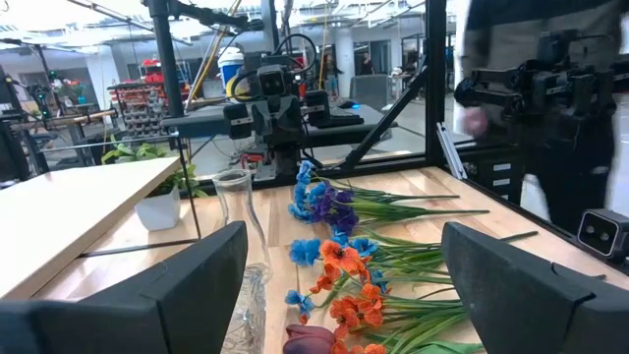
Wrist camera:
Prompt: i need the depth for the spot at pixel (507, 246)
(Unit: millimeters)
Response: 84 millimeters

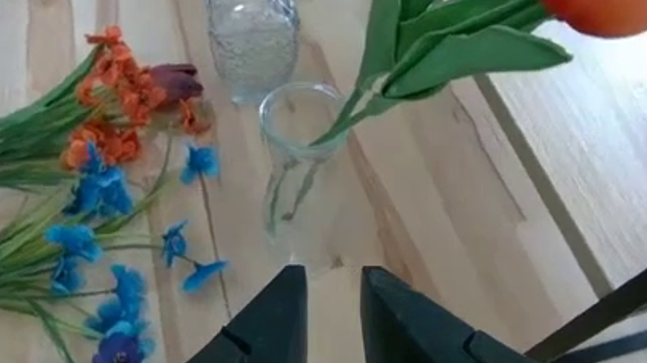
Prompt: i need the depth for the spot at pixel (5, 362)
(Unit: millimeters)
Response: 315 millimeters

